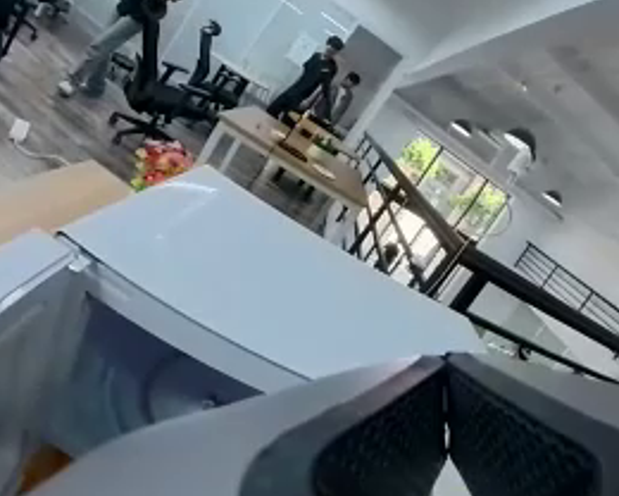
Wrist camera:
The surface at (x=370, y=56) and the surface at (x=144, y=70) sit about 3.6 m from each other.
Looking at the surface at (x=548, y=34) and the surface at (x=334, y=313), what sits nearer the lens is the surface at (x=334, y=313).
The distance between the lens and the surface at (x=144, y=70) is 2.4 m.
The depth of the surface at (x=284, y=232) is 0.4 m.
